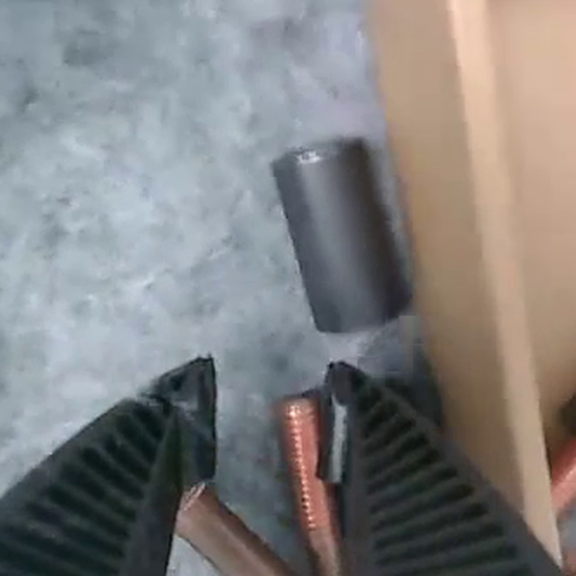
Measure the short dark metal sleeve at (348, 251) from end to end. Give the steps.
True size ≈ 3.8 cm
Edge pixels: (318, 142), (370, 328)
Apparent size = sqrt((370 - 318)^2 + (328 - 142)^2) = 193 px
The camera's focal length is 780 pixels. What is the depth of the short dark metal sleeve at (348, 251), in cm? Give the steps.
Distance = focal length * true size / apparent size = 780 * 3.8 / 193 = 15.4 cm
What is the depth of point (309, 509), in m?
0.16
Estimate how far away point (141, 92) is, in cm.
15.1
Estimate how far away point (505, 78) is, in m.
0.17
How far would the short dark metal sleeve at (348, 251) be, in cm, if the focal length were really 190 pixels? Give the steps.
Distance = focal length * true size / apparent size = 190 * 3.8 / 193 = 3.7 cm
